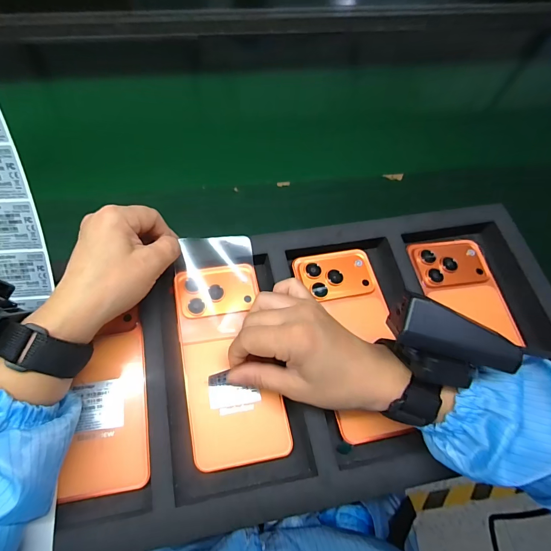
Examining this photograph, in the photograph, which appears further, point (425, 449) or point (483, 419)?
point (425, 449)

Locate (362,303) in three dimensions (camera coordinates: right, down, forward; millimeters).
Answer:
(75, 26, 314)

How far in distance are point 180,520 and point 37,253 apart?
0.214 metres

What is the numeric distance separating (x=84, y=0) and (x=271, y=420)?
1.391 metres

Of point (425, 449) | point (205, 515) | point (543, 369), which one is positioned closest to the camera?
point (205, 515)

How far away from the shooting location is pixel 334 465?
0.246 meters

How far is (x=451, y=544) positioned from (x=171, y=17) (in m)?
1.554

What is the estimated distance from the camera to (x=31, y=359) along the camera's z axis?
17.5 centimetres

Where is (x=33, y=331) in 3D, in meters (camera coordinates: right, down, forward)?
(-0.146, 0.034, 0.181)

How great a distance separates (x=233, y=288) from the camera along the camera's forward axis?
0.963 feet

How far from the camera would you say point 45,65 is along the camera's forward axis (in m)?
1.188

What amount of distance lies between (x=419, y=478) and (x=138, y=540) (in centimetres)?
19.7

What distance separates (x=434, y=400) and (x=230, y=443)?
14.5 centimetres

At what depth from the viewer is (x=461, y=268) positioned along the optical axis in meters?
0.349

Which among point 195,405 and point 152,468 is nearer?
point 152,468

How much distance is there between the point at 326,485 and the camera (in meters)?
0.240

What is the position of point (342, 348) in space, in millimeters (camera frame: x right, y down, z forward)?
(43, 51, 234)

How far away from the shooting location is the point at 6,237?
21.8 cm

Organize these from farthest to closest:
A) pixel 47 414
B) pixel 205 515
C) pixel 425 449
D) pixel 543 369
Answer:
pixel 425 449 > pixel 543 369 > pixel 205 515 > pixel 47 414

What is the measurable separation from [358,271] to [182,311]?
16.9 centimetres

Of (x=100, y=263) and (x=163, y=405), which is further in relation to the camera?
(x=163, y=405)

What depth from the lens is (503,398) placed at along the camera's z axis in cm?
22.5

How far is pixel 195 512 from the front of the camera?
0.215 meters
